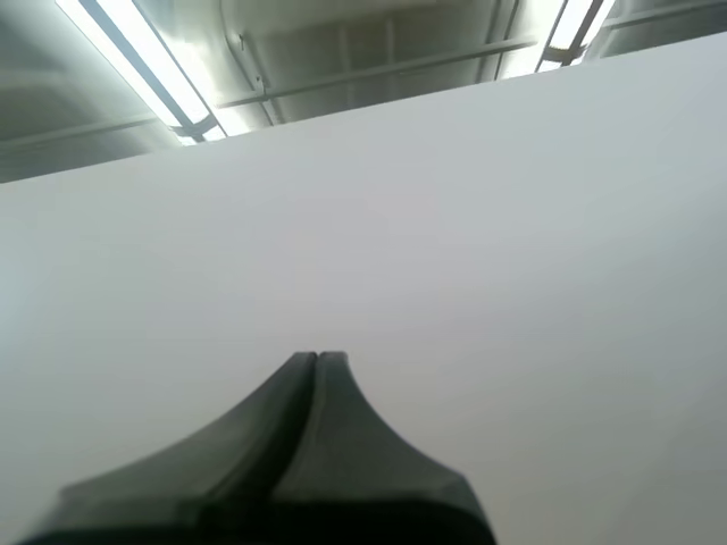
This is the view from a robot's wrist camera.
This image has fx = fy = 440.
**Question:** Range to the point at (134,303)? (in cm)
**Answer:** 55.2 cm.

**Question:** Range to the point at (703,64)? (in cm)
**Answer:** 58.3 cm.

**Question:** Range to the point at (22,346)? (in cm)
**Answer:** 54.7 cm.

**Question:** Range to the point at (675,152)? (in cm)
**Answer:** 55.7 cm.

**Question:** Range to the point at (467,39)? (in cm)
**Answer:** 219.6 cm.

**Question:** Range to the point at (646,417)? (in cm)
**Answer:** 48.4 cm.

